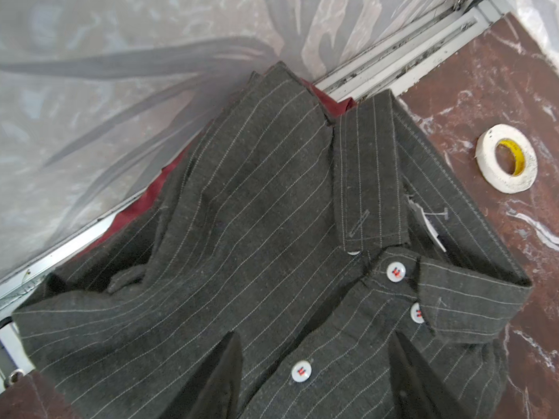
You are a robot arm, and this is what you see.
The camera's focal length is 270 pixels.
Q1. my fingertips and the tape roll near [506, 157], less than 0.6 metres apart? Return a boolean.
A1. True

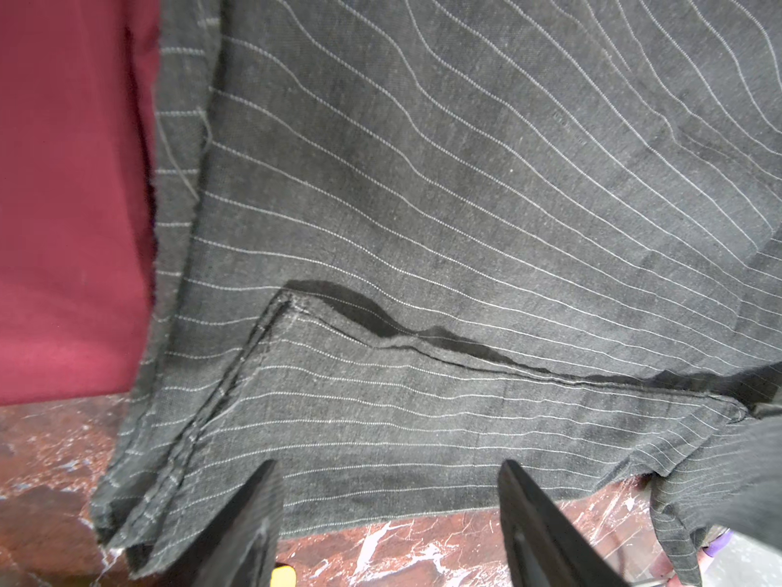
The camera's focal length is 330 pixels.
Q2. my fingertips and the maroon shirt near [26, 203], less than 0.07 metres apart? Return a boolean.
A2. False

